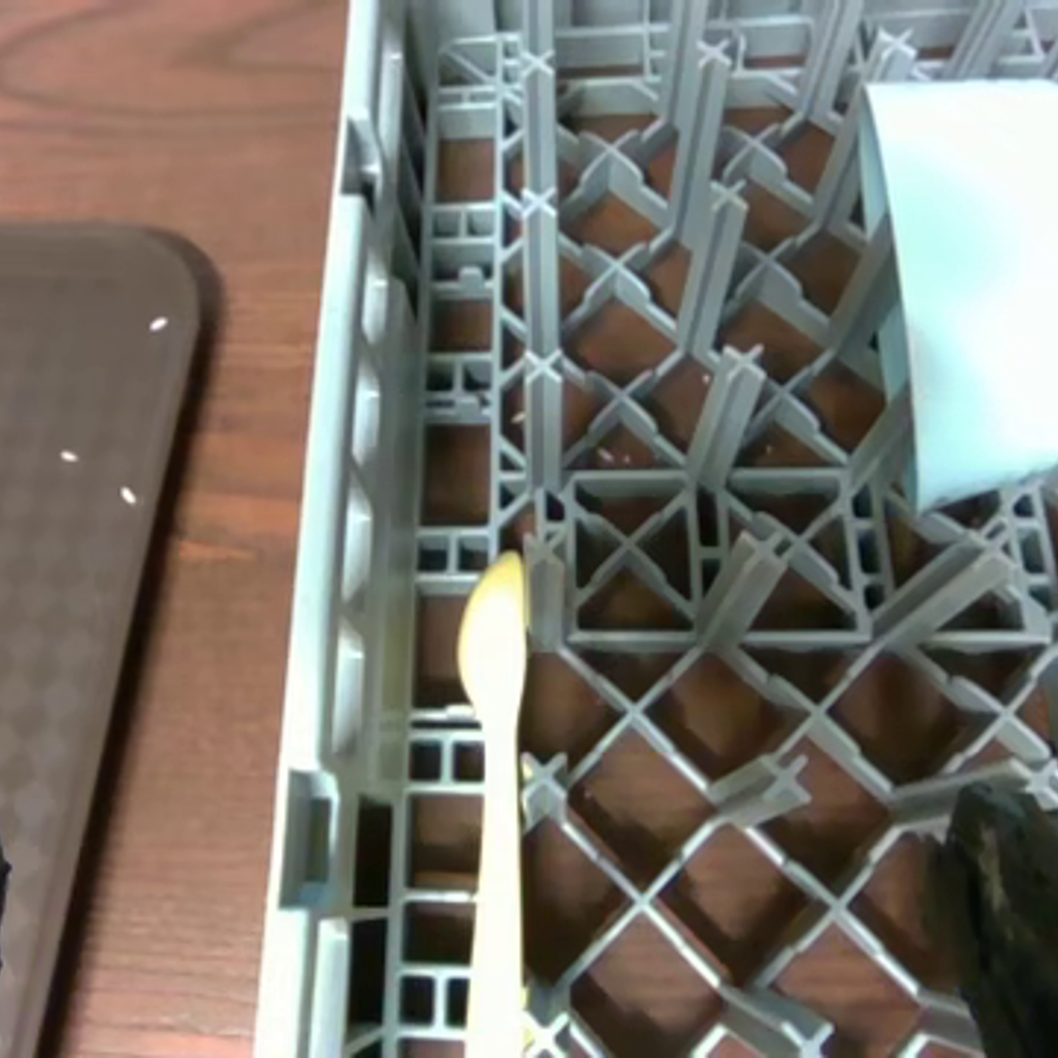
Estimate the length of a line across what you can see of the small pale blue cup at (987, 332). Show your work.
Actual span ≈ 9.9 cm
Opposite edges: (987, 80), (987, 492)
Span in the image = 492 - 80 = 412 px
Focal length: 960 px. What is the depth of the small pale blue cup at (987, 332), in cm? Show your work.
Depth = focal length * actual span / span in the image = 960 * 9.9 / 412 = 23.1 cm
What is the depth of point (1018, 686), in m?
0.28
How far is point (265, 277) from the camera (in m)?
0.39
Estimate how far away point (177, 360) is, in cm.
37.0
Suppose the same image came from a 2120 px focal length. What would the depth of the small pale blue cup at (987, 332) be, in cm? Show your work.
Depth = focal length * actual span / span in the image = 2120 * 9.9 / 412 = 50.9 cm
